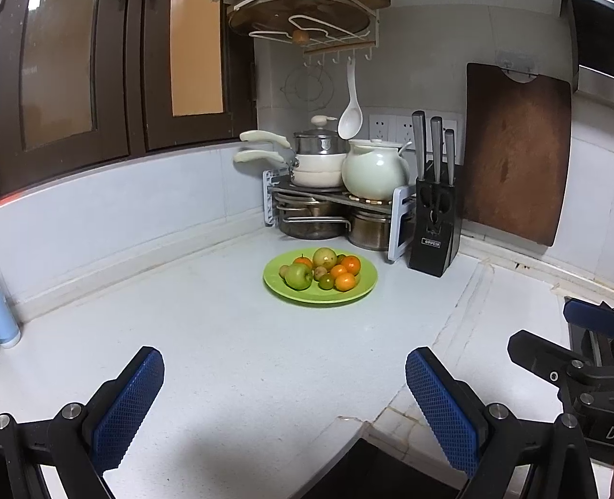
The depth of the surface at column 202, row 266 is 63 centimeters.
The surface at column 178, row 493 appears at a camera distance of 19 centimeters.
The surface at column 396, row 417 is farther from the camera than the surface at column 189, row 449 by 5 centimeters.
